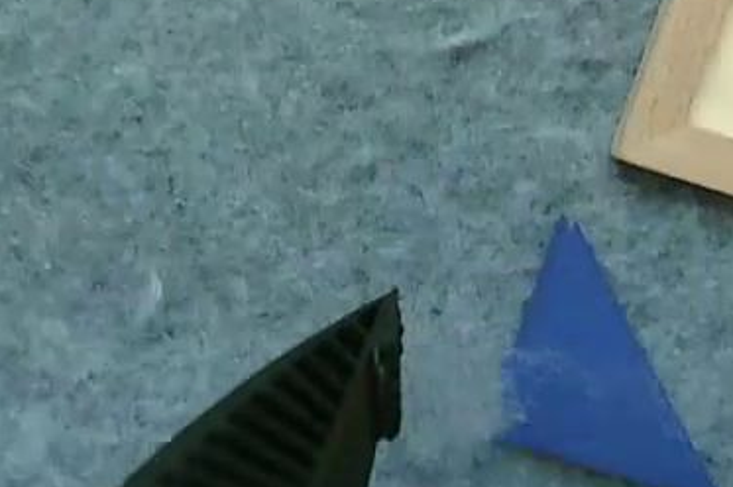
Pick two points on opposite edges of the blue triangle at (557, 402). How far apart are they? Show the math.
True span: about 3.2 cm
Edges: (503, 431), (648, 356)
Apparent span = sqrt((648 - 503)^2 + (431 - 356)^2) = 163 px
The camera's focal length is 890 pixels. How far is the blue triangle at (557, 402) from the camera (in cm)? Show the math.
Distance from the camera = focal length * true span / apparent span = 890 * 3.2 / 163 = 17.5 cm
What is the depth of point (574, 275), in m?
0.167
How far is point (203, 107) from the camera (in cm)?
17.2
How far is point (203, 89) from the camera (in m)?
0.172
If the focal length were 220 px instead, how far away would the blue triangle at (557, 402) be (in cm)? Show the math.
Distance from the camera = focal length * true span / apparent span = 220 * 3.2 / 163 = 4.3 cm
